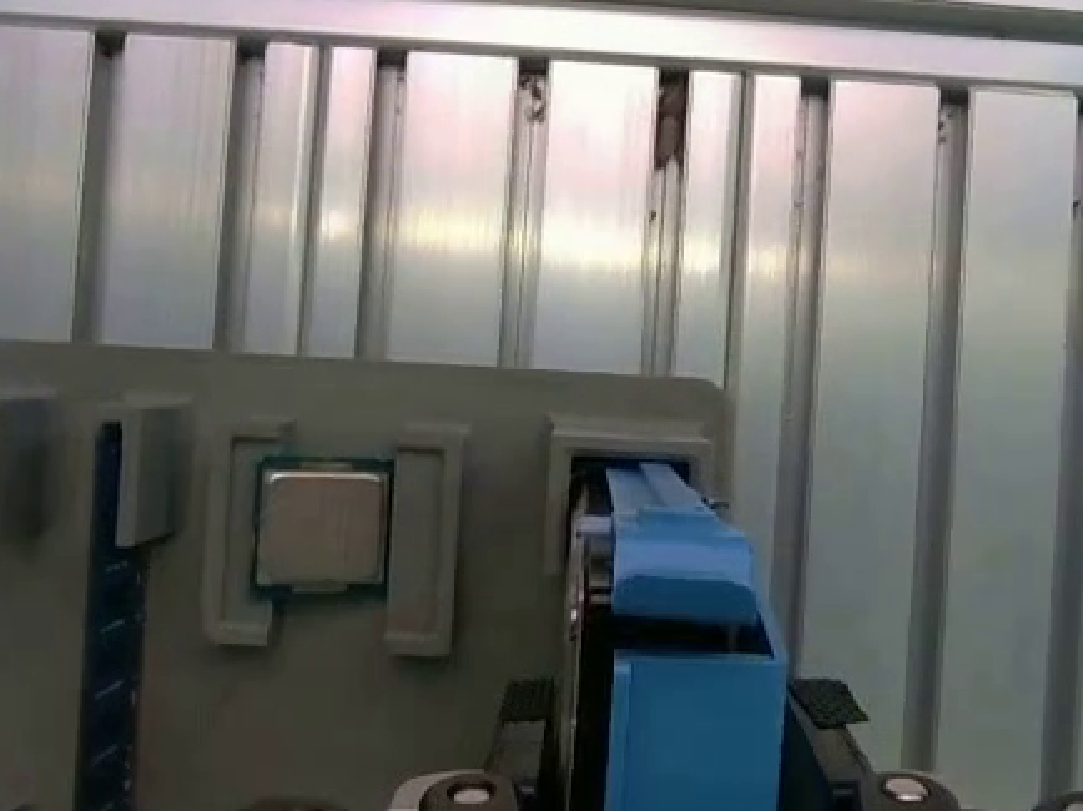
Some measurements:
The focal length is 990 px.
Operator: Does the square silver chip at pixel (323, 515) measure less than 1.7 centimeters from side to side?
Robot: no
